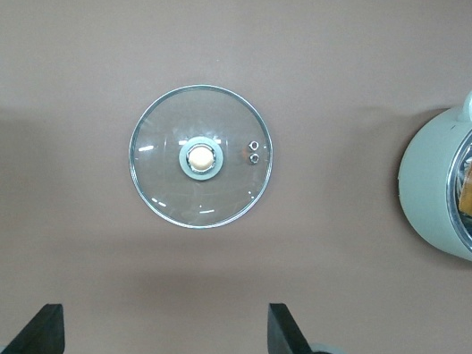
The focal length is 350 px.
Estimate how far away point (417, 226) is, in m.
0.544
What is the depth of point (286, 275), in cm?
59.6
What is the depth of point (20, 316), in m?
0.617
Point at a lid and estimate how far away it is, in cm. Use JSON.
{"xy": [200, 152], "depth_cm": 53.8}
